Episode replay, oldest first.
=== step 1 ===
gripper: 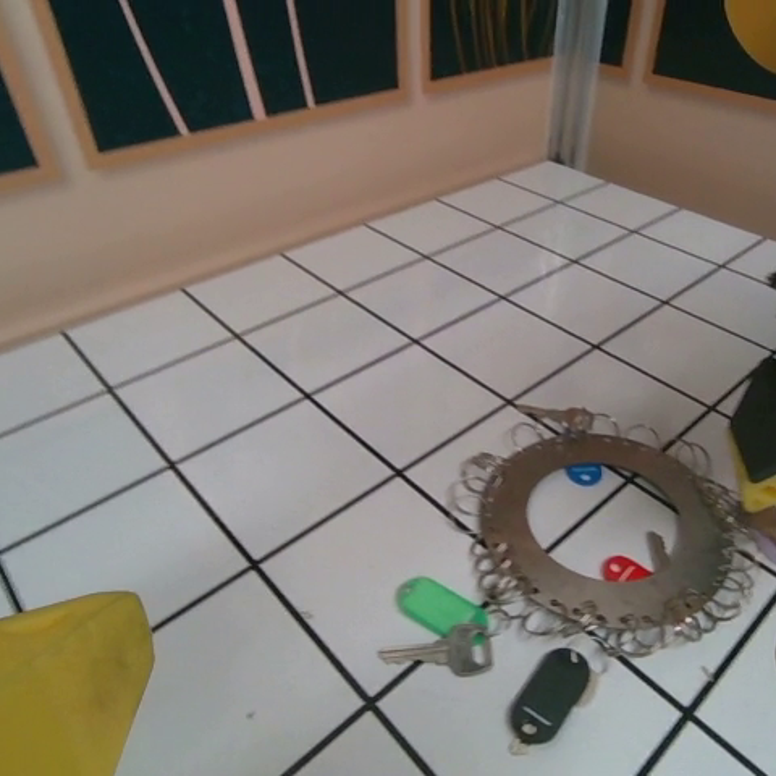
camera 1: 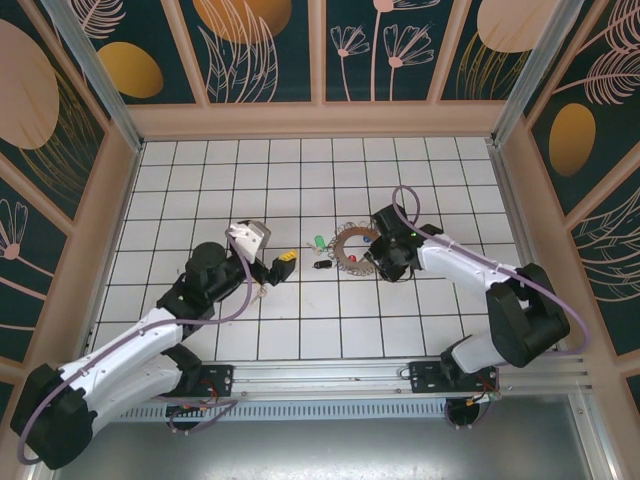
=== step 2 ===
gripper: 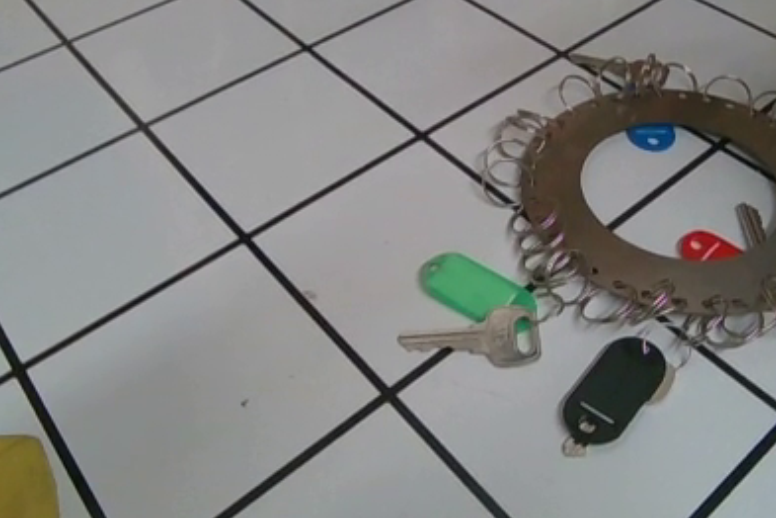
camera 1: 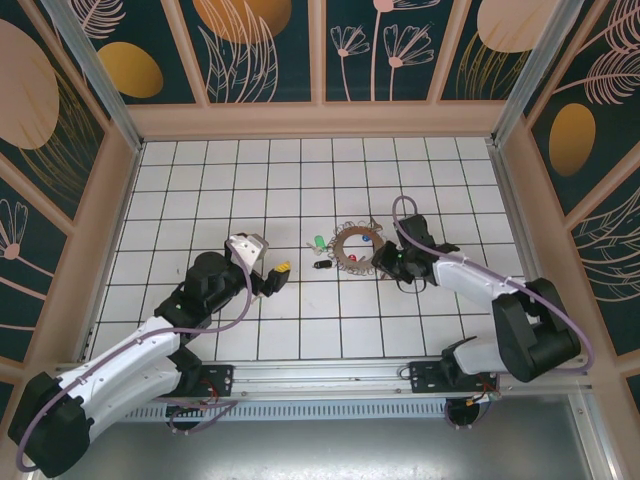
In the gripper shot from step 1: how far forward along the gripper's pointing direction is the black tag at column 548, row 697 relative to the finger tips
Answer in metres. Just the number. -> 0.123
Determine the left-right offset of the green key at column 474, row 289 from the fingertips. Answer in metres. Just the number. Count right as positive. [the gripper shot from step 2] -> +0.016
